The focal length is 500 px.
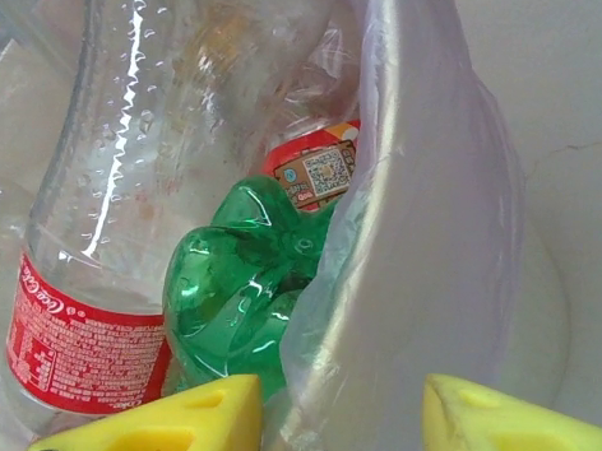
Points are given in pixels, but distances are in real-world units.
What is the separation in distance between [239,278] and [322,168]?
0.239 feet

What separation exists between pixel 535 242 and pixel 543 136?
0.287ft

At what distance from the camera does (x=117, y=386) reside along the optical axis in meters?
0.16

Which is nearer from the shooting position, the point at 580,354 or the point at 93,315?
the point at 93,315

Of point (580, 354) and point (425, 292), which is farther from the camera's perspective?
point (580, 354)

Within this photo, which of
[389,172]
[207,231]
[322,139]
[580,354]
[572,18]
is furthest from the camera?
[572,18]

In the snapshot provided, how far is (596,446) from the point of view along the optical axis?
2.47 inches

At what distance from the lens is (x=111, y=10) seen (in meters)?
0.15

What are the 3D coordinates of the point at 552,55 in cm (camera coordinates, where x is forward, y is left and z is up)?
(39.5, -20.7, 14.0)

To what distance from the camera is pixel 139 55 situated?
14.5cm

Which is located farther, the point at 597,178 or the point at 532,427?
the point at 597,178

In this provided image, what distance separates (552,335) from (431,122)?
287 mm

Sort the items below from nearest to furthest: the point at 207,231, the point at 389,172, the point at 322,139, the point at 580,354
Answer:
the point at 389,172
the point at 207,231
the point at 322,139
the point at 580,354

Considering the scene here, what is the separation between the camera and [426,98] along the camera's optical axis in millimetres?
102

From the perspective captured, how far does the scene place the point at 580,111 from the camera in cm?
36.8

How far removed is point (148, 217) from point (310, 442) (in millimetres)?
83

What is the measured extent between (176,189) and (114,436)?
85 millimetres

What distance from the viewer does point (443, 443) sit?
0.08 metres

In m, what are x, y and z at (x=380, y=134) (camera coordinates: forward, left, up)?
(0.095, -0.015, 0.017)

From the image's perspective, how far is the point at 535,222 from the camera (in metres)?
0.36

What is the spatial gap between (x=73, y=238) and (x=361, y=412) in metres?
0.10

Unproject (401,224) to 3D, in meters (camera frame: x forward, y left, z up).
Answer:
(0.094, -0.019, 0.000)

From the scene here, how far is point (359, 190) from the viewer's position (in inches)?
3.73
